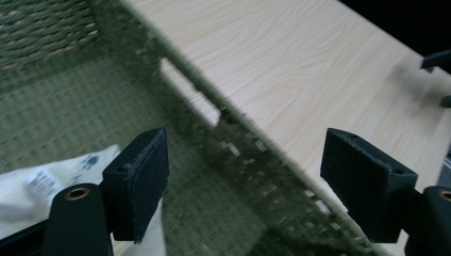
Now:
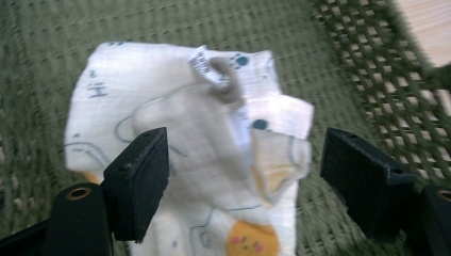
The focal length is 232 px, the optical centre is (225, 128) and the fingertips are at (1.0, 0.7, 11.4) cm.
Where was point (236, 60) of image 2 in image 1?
[87, 161]
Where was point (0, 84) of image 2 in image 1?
out of view
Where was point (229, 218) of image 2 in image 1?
out of view
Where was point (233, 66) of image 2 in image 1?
[85, 168]
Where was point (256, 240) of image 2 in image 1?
out of view
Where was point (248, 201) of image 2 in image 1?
out of view
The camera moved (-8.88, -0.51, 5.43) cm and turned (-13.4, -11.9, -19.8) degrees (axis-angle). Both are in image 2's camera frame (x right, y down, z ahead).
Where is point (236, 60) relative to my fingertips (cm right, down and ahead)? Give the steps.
Match in image 1: (87, 161)
Lens distortion: small
Corrected for the turn = (87, 161) rotated by (13.4, 11.9, 19.8) degrees = (150, 70)
Shift in x = 150 - 236 = -86 px
Pixels from centre = 150 - 225 = -75 px
Depth = (focal length * move right - pixels from centre * move ahead) / shift = (232 * (-8.88) - (-75) * 5.43) / (-86) = (-2060.16 - (-407.25)) / (-86) = -1652.91 / (-86) = 19.2 cm
Right of the camera = (x - centre x) * depth / focal length = (236 - 225) * 19.2 / 232 = 0.9 cm
Down from the camera = (y - centre y) * depth / focal length = (60 - 128) * 19.2 / 232 = -5.6 cm
Offset = (right, down, depth) - fingertips = (0.9, -5.6, 19.2) - (1.0, 0.7, 11.4) = (-0.1, -6.3, 7.8) cm
Would closing now pinch that exact spot? no
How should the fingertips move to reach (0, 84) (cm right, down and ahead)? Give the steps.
Match in image 1: out of view, so can't triangulate
Depth: about 16.0 cm
Right of the camera: about -15.7 cm
Down from the camera: about -3.0 cm
Offset = (right, down, depth) - fingertips = (-15.7, -3.0, 16.0) - (1.0, 0.7, 11.4) = (-16.7, -3.7, 4.6) cm
Would closing now pinch that exact spot? no
